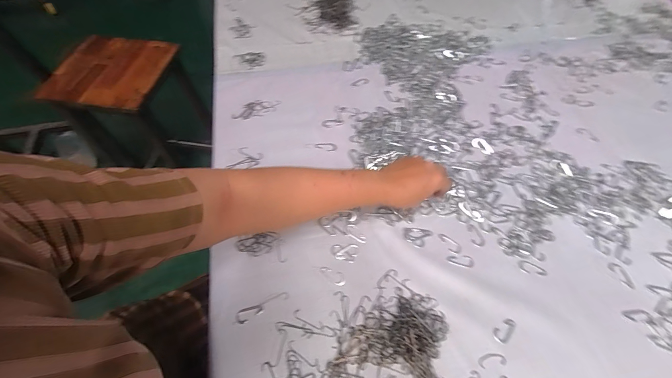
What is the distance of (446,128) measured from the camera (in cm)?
55.8

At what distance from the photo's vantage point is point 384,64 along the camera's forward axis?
63.7cm

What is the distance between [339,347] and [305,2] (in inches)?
30.76

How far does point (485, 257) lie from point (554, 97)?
0.402 m

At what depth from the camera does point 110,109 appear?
0.784 metres

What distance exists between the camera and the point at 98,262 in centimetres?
20.0

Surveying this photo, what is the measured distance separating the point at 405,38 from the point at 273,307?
0.616 meters

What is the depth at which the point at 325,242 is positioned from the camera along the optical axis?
1.471 ft

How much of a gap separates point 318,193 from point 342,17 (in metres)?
0.550

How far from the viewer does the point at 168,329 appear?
464mm

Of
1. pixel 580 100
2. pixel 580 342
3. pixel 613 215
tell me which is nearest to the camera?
pixel 580 342

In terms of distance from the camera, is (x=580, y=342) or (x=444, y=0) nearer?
(x=580, y=342)

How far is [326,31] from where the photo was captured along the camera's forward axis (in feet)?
2.300

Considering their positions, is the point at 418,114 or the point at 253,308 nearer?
the point at 253,308

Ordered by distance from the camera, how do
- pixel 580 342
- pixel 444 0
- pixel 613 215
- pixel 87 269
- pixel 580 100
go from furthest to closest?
pixel 444 0, pixel 580 100, pixel 613 215, pixel 580 342, pixel 87 269

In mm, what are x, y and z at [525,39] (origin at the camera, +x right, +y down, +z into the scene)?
(442, -348, 686)

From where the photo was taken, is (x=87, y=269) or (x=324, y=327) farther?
(x=324, y=327)

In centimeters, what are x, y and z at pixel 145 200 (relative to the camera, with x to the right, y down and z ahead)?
(-14.7, 0.9, 22.6)

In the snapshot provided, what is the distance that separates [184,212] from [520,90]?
66.7 centimetres

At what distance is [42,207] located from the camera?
0.164 m

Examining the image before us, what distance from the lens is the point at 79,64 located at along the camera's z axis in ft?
2.789

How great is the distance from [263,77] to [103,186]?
47.8 centimetres

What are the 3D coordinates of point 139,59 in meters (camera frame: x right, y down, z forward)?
(-0.591, -0.388, 0.882)
